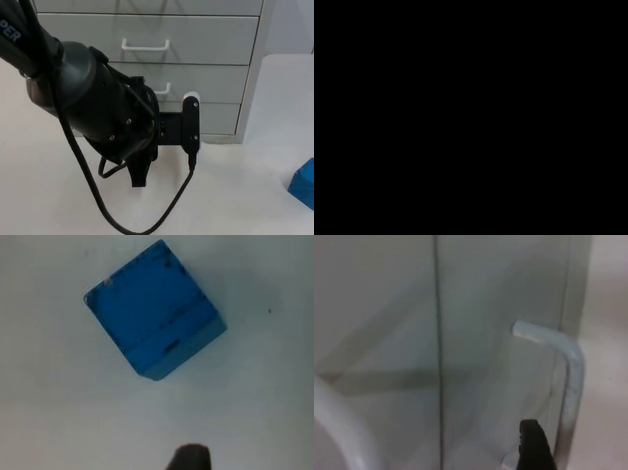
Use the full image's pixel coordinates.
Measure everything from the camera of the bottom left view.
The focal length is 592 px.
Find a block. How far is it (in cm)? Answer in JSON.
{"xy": [154, 309], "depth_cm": 28.8}
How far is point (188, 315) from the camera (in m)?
0.287
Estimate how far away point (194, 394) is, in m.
0.328
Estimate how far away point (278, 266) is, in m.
0.338
